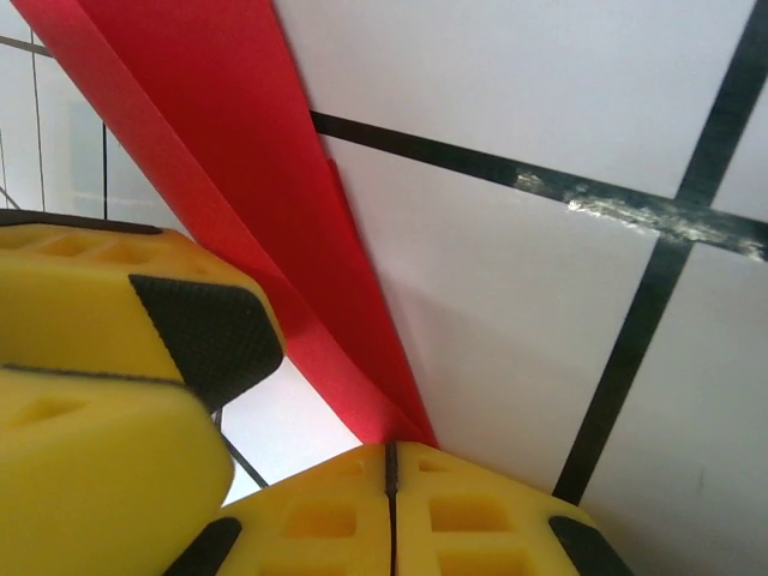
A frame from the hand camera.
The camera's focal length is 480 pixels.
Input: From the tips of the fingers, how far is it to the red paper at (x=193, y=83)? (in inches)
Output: 3.3
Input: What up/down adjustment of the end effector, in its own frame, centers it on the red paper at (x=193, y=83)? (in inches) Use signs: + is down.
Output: -2.7
